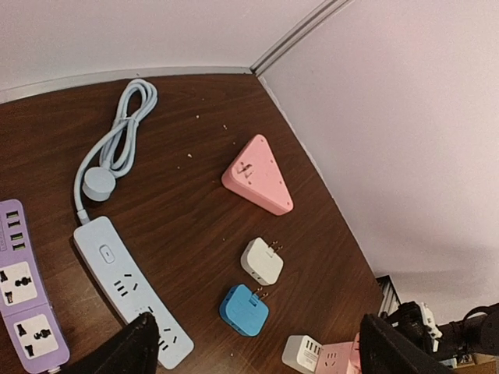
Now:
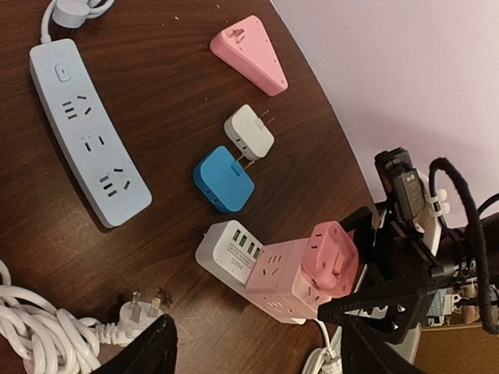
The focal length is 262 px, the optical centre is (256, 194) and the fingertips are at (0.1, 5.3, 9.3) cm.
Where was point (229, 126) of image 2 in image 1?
[245, 262]
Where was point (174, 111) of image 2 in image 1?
[199, 259]
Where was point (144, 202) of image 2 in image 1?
[188, 348]
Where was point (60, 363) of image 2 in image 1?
out of view
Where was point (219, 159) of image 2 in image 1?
[239, 297]
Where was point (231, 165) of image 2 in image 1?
[249, 299]
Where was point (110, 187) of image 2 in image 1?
[163, 343]
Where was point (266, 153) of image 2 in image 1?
[277, 278]
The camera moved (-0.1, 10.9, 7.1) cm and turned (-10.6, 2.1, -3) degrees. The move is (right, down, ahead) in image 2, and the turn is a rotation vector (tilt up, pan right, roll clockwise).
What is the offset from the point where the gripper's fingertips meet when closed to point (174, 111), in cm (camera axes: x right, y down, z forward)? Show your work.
Match in image 1: (199, 259)
Lens distortion: too large to triangulate
Estimated depth ~ 26.7 cm
Right of the camera ~ -9.0 cm
Down from the camera ~ -9.0 cm
Offset = (right, down, depth) - fingertips = (-9.0, -9.0, 26.7) - (0.1, 5.3, 9.3) = (-9.1, -14.3, 17.4) cm
Is that point where the fingertips would close? no
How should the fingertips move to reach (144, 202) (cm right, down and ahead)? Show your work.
Match in image 1: (188, 348)
Lens distortion: too large to triangulate
Estimated depth ~ 19.6 cm
Right of the camera ~ -8.9 cm
Down from the camera ~ 0.6 cm
Offset = (right, down, depth) - fingertips = (-8.9, 0.6, 19.6) - (0.1, 5.3, 9.3) = (-9.0, -4.7, 10.3) cm
Is that point where the fingertips would close? no
